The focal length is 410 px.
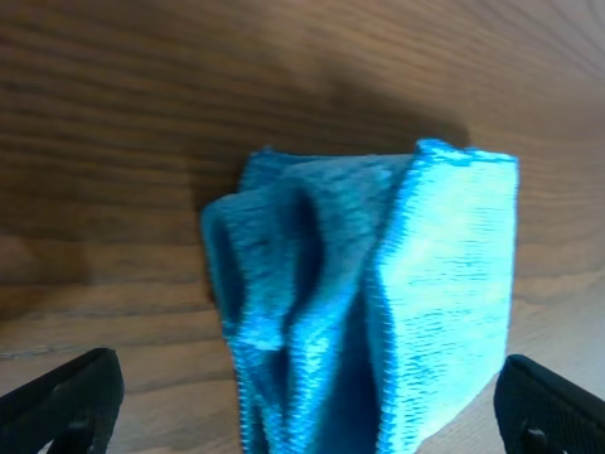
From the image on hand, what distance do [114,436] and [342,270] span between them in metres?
0.087

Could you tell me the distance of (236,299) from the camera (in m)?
0.125

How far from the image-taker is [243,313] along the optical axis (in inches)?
4.64

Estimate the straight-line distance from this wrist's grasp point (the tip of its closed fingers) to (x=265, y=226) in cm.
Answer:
4.1

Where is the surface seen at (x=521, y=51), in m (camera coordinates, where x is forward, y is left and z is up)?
(0.277, -0.150, 0.121)

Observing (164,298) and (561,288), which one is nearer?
(164,298)

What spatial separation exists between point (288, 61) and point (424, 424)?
148 millimetres

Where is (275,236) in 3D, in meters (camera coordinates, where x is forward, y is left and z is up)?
(0.115, 0.008, -0.003)

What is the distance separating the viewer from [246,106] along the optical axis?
0.150 metres

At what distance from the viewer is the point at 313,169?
11.3 centimetres

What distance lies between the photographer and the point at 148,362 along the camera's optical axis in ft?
0.429

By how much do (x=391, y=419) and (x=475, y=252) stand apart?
0.275ft

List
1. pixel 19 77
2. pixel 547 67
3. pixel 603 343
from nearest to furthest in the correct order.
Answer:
pixel 19 77 → pixel 547 67 → pixel 603 343

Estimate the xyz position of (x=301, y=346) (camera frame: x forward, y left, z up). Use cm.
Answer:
(12.4, 0.0, -3.6)

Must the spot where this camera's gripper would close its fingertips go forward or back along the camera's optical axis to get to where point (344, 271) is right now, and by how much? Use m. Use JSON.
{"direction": "forward", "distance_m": 0.022}

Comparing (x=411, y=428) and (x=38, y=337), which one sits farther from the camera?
(x=411, y=428)

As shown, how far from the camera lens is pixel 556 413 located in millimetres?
72

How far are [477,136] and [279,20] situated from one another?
0.481 ft

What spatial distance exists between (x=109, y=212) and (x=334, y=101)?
4.01 inches

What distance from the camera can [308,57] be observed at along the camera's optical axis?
16.6 cm

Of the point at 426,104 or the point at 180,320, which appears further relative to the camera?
the point at 426,104

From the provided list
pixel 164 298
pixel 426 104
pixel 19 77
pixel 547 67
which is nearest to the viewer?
pixel 19 77

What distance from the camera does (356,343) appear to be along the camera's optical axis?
0.443 ft

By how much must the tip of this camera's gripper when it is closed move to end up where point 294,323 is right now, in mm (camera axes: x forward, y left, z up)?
(25, 2, 6)

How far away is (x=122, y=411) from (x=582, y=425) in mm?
121

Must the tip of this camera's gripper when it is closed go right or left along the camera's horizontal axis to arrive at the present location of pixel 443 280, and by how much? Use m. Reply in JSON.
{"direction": "right", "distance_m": 0.055}

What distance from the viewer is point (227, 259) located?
12.4 centimetres
